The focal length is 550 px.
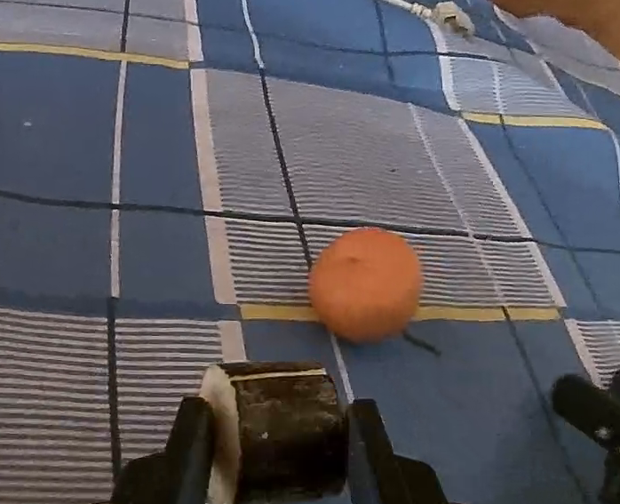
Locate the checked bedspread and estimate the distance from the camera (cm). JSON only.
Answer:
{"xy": [31, 148], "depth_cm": 20.9}

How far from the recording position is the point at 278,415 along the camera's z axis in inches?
4.29

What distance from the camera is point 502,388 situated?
0.705 feet

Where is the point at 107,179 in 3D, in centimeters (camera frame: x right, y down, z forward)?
(-8.3, -3.1, 21.4)

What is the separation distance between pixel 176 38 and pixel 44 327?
0.660 ft

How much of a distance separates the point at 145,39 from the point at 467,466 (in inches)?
10.70

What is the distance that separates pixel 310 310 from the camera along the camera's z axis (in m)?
0.208

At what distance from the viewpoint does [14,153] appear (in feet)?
0.670

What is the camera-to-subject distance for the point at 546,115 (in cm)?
36.4

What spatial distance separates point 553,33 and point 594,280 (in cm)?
39.6

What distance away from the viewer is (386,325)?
0.617 ft

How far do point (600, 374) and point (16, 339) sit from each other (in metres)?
0.258

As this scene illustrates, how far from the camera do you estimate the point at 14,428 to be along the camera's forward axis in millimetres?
138

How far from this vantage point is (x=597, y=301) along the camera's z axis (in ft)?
0.917

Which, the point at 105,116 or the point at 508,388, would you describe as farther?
the point at 105,116

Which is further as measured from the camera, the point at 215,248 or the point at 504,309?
the point at 504,309

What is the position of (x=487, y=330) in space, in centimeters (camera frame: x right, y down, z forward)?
(8.0, 3.5, 23.5)

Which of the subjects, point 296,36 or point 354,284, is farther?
point 296,36
